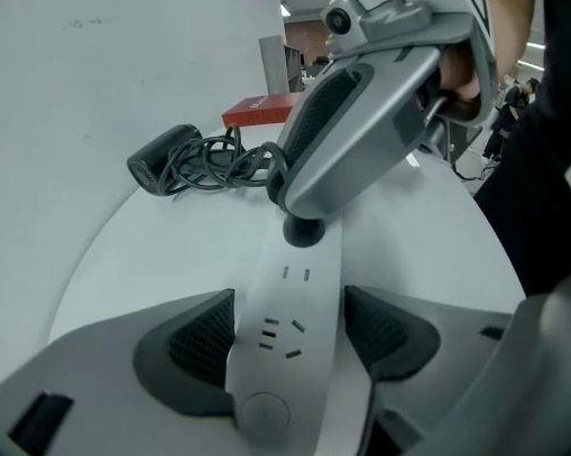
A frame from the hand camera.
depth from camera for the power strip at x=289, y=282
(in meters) 0.093 m
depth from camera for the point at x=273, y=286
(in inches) 3.7 in
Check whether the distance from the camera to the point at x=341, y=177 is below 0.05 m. nope
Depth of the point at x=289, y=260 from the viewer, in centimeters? 9.9 cm
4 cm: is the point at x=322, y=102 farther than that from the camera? yep
